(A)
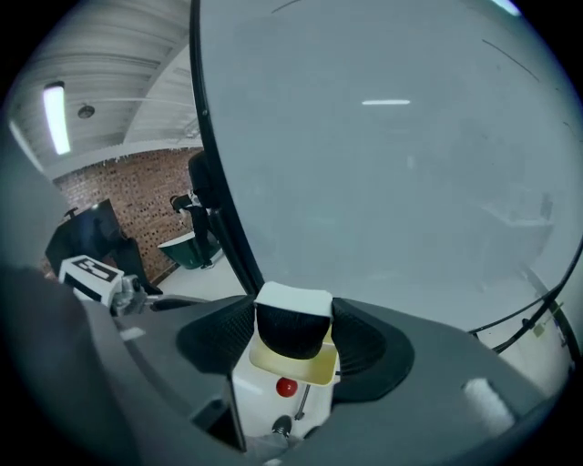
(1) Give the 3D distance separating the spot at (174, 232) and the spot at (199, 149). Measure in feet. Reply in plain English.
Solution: Going straight from the spot at (174, 232) to the spot at (199, 149) covers 7.3 feet.
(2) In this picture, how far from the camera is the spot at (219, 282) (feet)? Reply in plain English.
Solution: The camera sees the spot at (219, 282) at a depth of 6.0 feet.
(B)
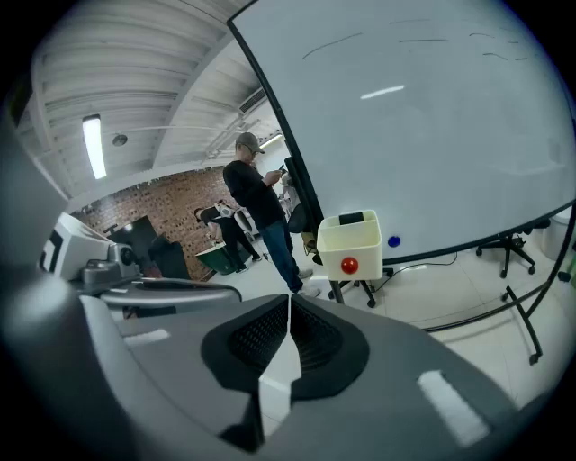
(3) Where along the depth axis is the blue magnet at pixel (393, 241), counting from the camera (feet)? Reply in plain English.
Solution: From the look of it, the blue magnet at pixel (393, 241) is 0.9 feet from the camera.
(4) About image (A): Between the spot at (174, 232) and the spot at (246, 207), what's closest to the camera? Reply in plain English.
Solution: Of the spot at (174, 232) and the spot at (246, 207), nearest the camera position is the spot at (246, 207).
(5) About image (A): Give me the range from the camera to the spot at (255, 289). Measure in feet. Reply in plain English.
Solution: The range from the camera to the spot at (255, 289) is 0.7 feet.
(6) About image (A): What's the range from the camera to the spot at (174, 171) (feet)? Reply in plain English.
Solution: The spot at (174, 171) lies at roughly 8.0 feet from the camera.
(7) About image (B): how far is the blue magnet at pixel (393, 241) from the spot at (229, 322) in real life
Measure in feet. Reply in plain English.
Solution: The spot at (229, 322) and the blue magnet at pixel (393, 241) sit about 1.1 feet from each other.
